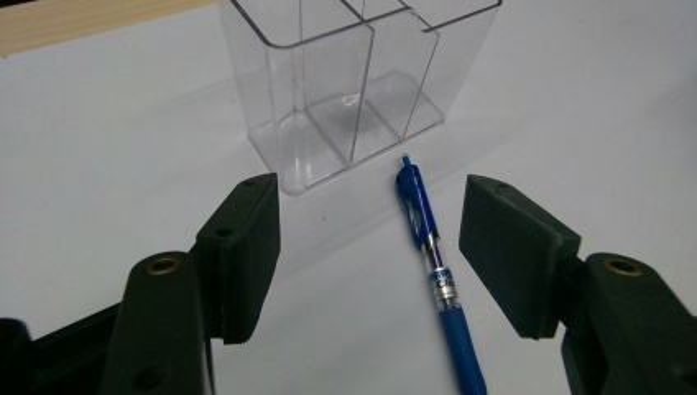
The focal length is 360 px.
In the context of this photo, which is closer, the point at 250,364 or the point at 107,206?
the point at 250,364

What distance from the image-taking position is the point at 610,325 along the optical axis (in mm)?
59

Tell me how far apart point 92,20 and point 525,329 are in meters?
0.375

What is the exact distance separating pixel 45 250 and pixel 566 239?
0.752 feet

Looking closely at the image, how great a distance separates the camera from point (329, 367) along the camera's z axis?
164mm

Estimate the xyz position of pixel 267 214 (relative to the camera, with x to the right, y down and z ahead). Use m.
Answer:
(-0.021, 0.004, 0.091)

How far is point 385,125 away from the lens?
0.204 m

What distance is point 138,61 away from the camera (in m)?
0.254

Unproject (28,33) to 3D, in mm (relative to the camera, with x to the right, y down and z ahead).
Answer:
(-253, -130, 280)

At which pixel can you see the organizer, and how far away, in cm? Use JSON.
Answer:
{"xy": [354, 91], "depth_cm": 16.1}

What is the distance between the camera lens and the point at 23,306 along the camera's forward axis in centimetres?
16.8

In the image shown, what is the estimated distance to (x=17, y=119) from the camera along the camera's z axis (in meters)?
0.221

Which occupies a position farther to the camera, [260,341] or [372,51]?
[260,341]

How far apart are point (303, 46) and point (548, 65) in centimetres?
24.9

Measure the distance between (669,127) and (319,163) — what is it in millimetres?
267

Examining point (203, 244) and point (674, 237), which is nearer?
point (203, 244)

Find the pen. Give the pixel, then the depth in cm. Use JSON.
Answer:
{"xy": [436, 278], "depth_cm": 18.1}

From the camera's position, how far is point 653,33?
1.072 feet

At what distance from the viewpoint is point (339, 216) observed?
0.668 ft
